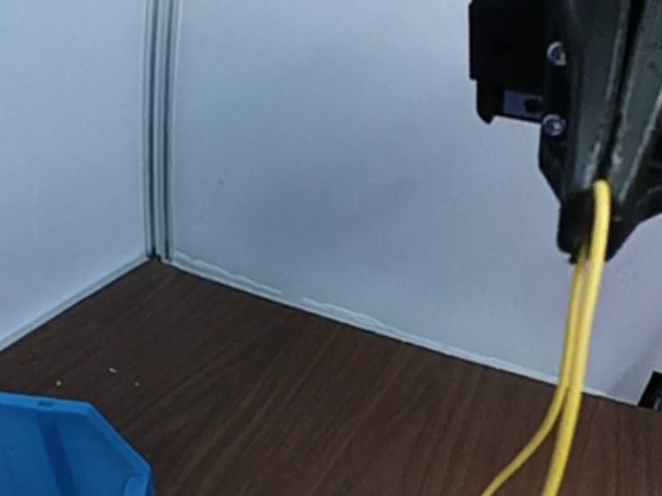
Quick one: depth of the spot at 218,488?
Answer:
42.3 cm
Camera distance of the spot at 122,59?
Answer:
66.4 cm
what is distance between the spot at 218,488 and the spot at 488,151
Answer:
43.3 cm
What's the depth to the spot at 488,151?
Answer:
59.0 cm
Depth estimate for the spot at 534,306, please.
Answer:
62.6 cm
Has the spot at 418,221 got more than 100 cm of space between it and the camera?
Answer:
No
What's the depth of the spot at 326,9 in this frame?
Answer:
60.6 cm
